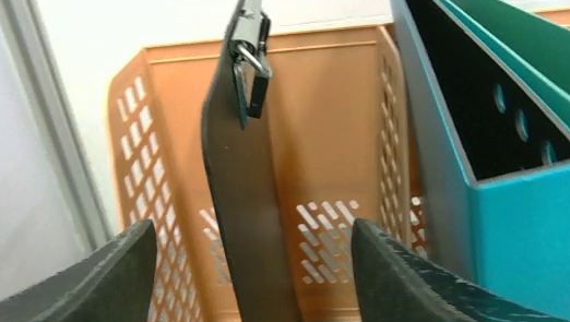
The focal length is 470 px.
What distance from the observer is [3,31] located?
0.445m

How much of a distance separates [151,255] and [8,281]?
35.8cm

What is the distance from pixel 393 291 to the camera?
0.329 ft

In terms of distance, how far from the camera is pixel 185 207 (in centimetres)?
37.1

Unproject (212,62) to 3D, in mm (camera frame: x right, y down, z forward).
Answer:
(-50, -67, 324)

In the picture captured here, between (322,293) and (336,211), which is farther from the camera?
(322,293)

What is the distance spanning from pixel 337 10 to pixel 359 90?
0.632 ft

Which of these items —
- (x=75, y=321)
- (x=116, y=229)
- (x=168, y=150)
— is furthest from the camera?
(x=116, y=229)

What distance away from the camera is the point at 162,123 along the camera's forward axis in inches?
13.16

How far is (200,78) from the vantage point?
1.080 ft

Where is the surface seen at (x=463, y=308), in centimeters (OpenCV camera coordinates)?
(3.1, 2.6, 8.2)

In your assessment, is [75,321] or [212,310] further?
[212,310]

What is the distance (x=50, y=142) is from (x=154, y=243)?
1.408 feet

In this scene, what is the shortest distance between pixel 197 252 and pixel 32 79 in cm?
26.2

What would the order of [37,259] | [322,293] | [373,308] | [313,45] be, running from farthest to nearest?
[37,259] > [322,293] > [313,45] > [373,308]

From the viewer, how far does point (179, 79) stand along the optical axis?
32.8 cm

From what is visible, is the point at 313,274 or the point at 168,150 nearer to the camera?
the point at 168,150

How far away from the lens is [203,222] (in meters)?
0.382

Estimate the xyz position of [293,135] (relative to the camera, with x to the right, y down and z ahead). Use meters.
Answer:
(0.005, -0.018, 0.345)

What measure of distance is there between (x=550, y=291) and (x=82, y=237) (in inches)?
22.21

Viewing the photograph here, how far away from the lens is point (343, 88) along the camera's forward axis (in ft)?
1.079

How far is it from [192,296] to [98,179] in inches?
10.03

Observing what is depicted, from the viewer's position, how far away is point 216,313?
0.418m
